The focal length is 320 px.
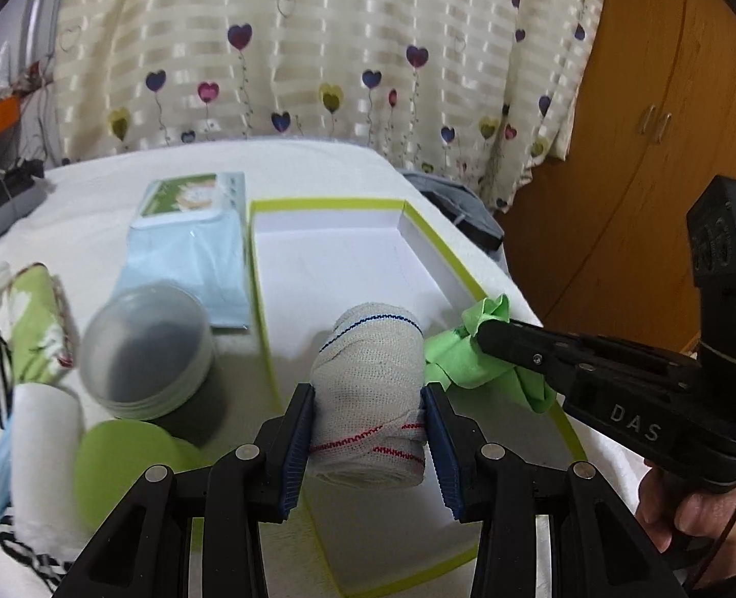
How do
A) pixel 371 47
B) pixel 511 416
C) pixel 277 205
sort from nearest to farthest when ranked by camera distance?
pixel 511 416, pixel 277 205, pixel 371 47

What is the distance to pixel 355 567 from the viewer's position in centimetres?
10.7

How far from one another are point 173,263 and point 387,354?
0.420 feet

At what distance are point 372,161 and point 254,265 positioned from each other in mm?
350

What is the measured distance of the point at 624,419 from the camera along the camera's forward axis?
65mm

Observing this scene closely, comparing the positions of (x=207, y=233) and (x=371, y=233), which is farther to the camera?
(x=371, y=233)

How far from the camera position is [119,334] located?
10.9cm

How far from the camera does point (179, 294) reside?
0.427 ft

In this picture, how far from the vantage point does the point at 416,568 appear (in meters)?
0.111

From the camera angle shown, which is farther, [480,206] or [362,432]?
[480,206]

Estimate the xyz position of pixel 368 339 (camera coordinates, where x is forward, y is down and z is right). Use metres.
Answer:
(0.118, 0.015, 0.000)

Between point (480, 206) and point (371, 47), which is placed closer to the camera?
point (371, 47)

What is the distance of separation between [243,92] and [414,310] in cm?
63.2

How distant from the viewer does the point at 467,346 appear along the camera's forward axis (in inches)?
6.14

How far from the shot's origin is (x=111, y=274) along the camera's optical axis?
0.200 meters

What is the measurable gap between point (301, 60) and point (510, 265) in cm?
90.4

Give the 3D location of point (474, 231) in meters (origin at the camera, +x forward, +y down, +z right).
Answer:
(0.620, -0.141, 0.222)

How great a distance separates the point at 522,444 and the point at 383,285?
0.159 metres

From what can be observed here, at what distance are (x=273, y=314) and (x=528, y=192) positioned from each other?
97.5 centimetres

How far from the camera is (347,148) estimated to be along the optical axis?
490 millimetres

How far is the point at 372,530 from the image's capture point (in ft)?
0.403

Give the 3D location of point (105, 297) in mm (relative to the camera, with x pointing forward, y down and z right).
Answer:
(183, -3, -205)

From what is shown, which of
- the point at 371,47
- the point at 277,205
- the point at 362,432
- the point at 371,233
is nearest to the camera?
the point at 362,432
